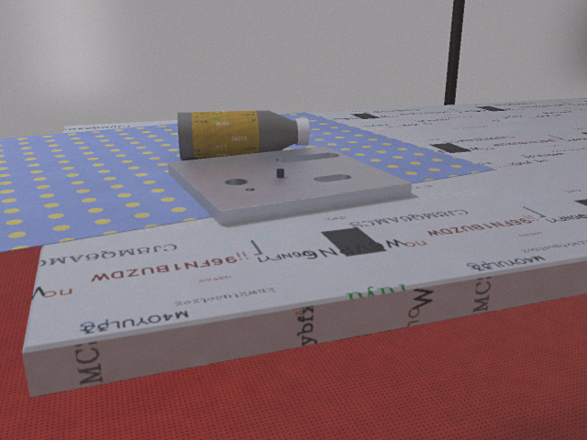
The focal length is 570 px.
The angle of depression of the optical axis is 20°.
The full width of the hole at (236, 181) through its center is 2.1 cm.
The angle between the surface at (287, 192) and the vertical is 90°.
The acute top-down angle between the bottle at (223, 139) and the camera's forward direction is 81°.
